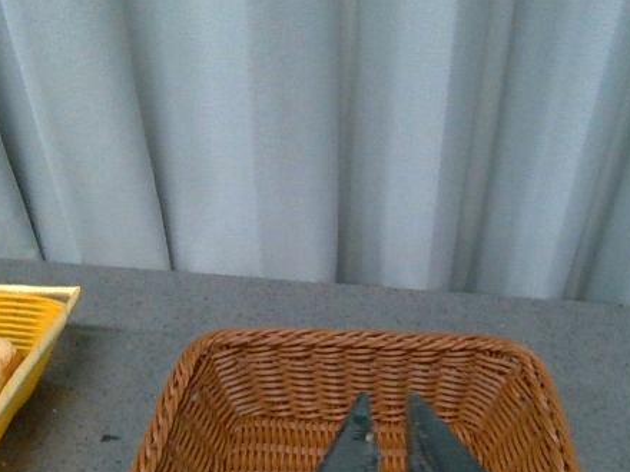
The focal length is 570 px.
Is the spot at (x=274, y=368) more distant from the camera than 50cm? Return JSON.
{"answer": false}
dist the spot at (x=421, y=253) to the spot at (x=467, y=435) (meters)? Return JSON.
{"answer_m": 0.201}
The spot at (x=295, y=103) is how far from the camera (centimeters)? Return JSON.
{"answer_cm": 47.7}
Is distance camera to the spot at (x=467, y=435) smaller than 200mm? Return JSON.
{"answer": false}
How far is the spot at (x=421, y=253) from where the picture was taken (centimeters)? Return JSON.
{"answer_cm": 54.1}
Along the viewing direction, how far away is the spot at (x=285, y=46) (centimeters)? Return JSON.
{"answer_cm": 45.2}
